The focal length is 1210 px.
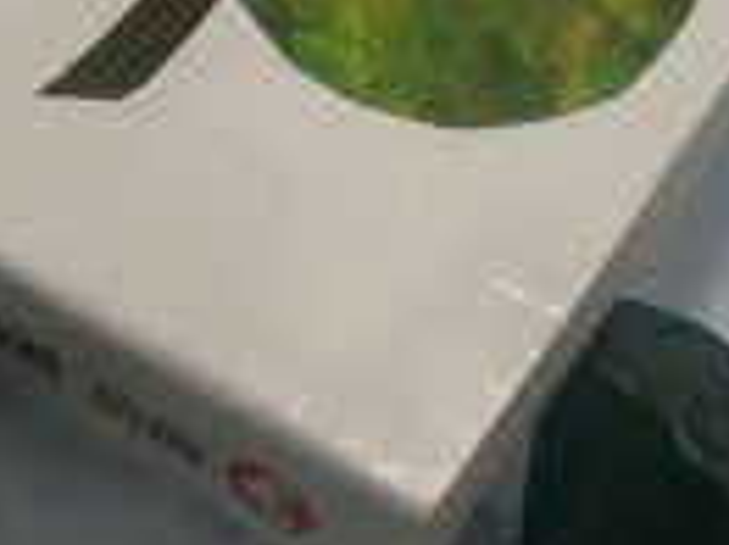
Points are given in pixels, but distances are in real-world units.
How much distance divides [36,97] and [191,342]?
24 mm

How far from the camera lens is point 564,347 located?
8.9 centimetres

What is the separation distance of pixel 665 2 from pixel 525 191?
2.4cm

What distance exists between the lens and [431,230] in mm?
88

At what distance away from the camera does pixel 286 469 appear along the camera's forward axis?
0.08m

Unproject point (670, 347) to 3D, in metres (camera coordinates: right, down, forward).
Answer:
(0.022, 0.006, 0.093)

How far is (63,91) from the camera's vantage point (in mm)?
89

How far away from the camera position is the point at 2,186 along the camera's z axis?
0.08 meters

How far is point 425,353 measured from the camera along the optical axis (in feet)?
0.27

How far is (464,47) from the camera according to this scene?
0.10 metres

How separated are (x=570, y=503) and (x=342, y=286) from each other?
0.085 feet

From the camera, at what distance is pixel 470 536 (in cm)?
11.1

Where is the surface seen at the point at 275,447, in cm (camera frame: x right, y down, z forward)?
(-0.6, 1.2, 7.9)

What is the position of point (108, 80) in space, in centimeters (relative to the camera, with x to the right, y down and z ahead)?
(-1.9, -1.4, 9.1)

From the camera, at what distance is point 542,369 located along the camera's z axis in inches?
3.37
